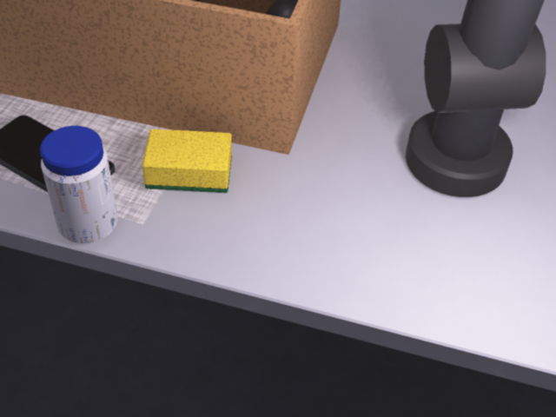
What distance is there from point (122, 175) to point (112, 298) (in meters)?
0.946

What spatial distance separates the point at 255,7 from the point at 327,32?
0.138 metres

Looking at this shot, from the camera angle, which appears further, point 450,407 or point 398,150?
point 450,407

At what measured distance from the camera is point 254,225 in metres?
0.802

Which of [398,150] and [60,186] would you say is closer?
[60,186]

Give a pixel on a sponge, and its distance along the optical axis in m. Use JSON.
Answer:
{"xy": [188, 161], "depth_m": 0.809}

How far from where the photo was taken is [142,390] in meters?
1.588

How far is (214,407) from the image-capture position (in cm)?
156.7

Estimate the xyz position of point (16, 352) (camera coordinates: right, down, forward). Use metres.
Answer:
(-0.546, 0.300, 1.637)

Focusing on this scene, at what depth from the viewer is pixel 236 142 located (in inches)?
34.67

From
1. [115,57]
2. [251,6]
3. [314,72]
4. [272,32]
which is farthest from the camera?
[251,6]

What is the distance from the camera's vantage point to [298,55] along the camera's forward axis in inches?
31.14

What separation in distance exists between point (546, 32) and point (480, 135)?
33.3 cm

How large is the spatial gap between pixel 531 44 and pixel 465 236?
199mm

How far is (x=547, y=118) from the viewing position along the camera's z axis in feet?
3.055

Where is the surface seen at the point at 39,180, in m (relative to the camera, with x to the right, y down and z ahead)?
(-0.250, -0.030, 0.823)

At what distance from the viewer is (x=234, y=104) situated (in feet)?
2.759

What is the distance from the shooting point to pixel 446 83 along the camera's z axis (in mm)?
745
